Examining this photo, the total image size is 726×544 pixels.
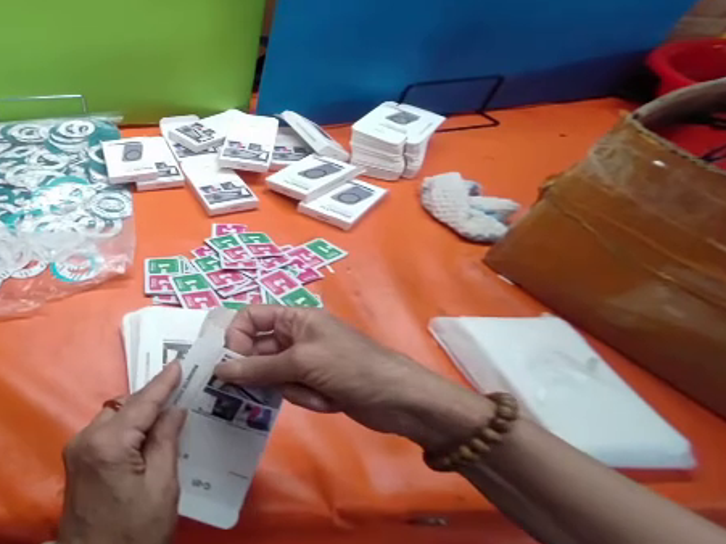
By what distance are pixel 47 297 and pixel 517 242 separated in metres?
0.471

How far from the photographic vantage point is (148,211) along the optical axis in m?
0.597

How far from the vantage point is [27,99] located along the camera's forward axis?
608 millimetres

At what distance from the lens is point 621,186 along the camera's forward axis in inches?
19.73

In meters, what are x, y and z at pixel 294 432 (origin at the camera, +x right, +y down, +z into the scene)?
(-0.058, 0.165, 0.482)

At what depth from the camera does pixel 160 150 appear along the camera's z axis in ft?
2.133

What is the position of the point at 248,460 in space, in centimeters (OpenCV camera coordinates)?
(-7.2, 15.6, 37.7)

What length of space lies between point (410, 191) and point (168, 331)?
424mm

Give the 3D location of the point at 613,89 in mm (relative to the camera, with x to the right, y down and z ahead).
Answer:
(392, -409, 1070)

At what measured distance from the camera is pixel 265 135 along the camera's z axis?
697 mm

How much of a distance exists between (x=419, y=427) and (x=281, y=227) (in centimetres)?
36.1

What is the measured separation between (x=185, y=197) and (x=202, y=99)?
230mm

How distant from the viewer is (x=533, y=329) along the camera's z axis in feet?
1.892

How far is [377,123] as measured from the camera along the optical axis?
2.395 ft

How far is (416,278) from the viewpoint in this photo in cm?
63.8

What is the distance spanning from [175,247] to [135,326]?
15.2 cm

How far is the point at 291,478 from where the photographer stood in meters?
0.449

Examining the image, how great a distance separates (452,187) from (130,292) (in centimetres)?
41.0
